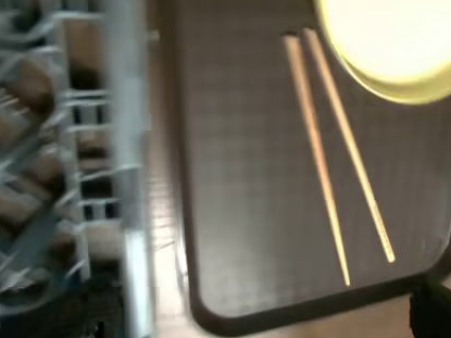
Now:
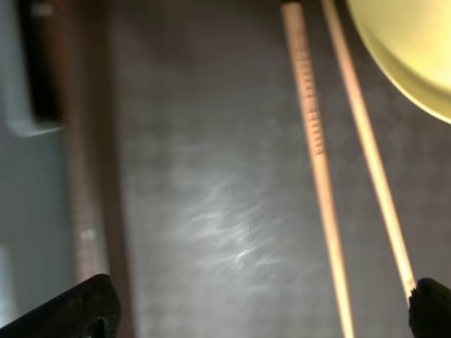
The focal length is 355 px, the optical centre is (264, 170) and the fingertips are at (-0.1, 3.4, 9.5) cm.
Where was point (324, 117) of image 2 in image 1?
[315, 106]
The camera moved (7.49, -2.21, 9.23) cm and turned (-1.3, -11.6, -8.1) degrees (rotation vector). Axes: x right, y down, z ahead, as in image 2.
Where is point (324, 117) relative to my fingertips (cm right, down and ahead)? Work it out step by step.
Match in image 1: (315, 106)
Lens distortion: small
Corrected for the turn = (315, 106) rotated by (1.3, 11.6, 8.1) degrees = (402, 107)
Shift in x = 402 - 324 = 78 px
Pixels from centre = 402 - 264 = 138 px
Depth = (focal length * move right - pixels from centre * move ahead) / shift = (355 * 7.49 - 138 * 9.23) / 78 = (2658.95 - 1273.74) / 78 = 1385.21 / 78 = 17.8 cm
Right of the camera = (x - centre x) * depth / focal length = (324 - 264) * 17.8 / 355 = 3.0 cm
Down from the camera = (y - centre y) * depth / focal length = (117 - 170) * 17.8 / 355 = -2.7 cm
From the fingertips = (right, down, depth) - fingertips = (3.0, -2.7, 17.8) - (-0.1, 3.4, 9.5) = (3.1, -6.1, 8.3) cm
Between the fingers? no
